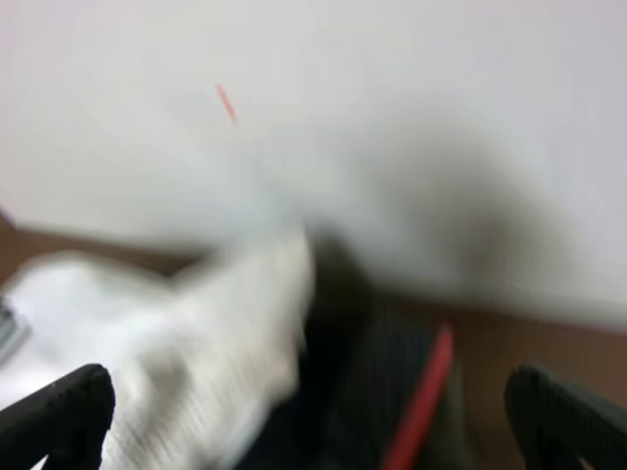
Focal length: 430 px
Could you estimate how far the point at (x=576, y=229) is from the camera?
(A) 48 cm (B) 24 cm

B

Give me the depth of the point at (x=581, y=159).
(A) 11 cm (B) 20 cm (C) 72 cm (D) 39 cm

B

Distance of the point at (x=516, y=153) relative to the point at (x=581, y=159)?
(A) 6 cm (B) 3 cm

B

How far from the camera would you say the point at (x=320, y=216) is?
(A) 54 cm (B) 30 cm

B

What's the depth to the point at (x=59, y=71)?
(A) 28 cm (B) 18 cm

A

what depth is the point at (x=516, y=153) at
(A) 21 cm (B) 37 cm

A

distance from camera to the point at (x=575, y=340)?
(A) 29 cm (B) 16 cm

A

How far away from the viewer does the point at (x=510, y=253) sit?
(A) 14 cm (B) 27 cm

B

